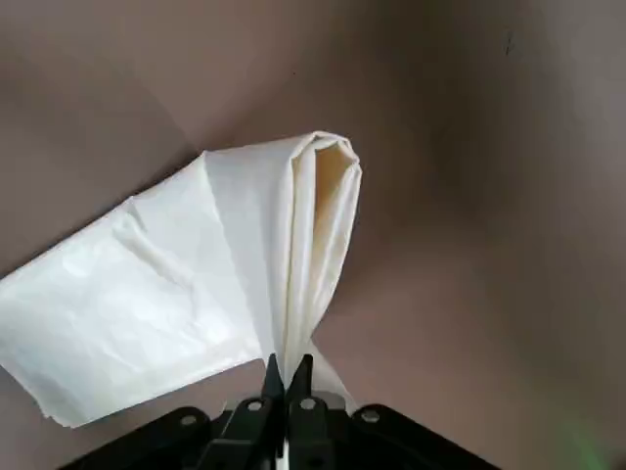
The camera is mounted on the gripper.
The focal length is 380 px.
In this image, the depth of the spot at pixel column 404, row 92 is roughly 0.333 metres.
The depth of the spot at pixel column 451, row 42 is 0.313 metres.
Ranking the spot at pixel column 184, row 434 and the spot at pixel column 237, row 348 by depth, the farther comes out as the spot at pixel column 237, row 348.
